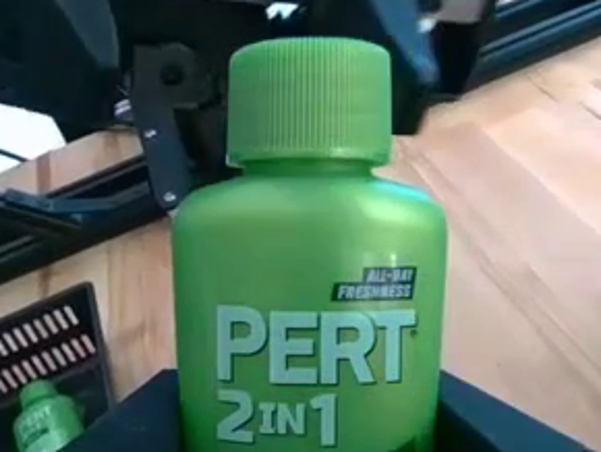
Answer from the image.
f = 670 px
### How wide do my fingers need to spread to hold the ribbed cap, in centimetres?
Approximately 1.5 centimetres.

### I'd like the real length of the ribbed cap, please. Answer in centimetres.
Approximately 2.1 centimetres.

### What depth does the camera see the ribbed cap at, in centimetres?
Approximately 8.4 centimetres.

